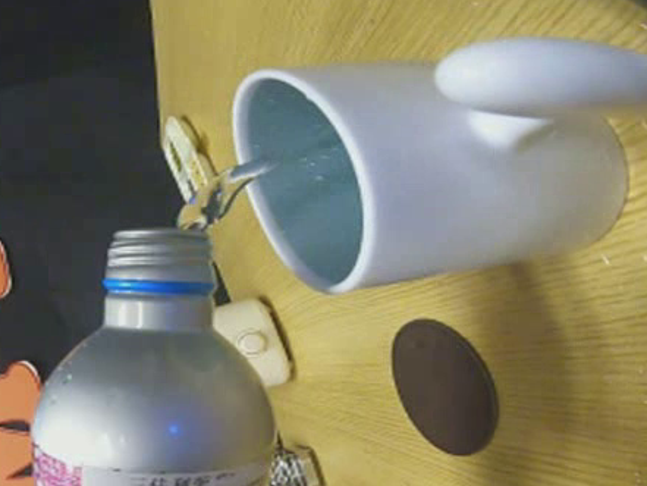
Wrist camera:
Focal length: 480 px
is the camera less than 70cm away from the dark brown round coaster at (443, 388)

yes

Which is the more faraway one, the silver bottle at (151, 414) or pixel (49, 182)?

Pixel (49, 182), I'd say.

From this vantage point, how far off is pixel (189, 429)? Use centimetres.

That's 9.1cm.

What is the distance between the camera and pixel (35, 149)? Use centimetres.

The camera is 90.0cm from pixel (35, 149).

